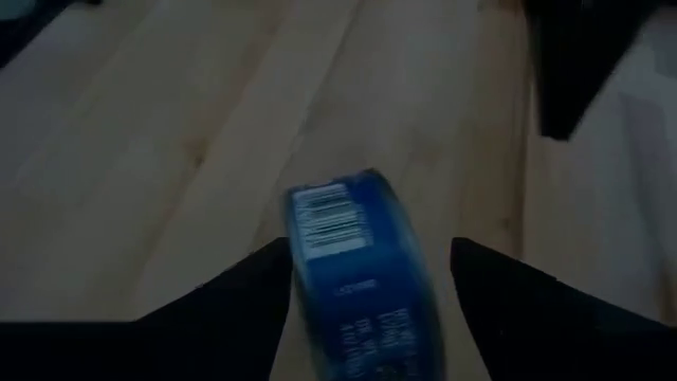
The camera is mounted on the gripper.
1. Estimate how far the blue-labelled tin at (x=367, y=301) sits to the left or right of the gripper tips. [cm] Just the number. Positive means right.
-0.4
